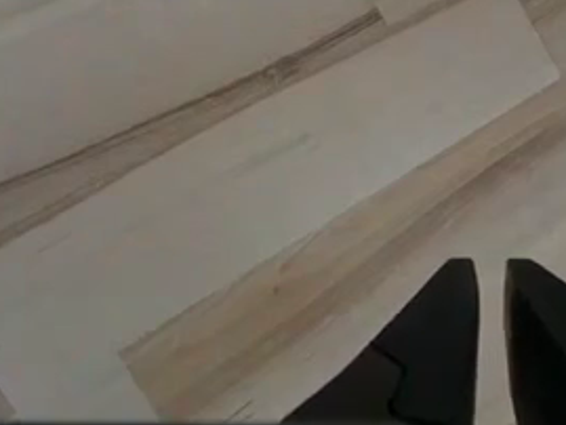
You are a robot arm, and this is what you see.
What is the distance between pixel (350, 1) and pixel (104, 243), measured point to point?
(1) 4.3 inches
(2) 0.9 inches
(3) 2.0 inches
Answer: 1
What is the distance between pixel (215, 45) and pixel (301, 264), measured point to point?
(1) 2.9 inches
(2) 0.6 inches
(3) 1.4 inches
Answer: 1
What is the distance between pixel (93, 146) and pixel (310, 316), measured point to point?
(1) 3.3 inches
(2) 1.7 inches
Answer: 1
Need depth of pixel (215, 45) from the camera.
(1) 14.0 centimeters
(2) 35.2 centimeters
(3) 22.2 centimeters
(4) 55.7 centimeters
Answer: 3
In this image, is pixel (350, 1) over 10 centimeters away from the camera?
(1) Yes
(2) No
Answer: 1
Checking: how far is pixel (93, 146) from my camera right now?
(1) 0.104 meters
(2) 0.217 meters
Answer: 2
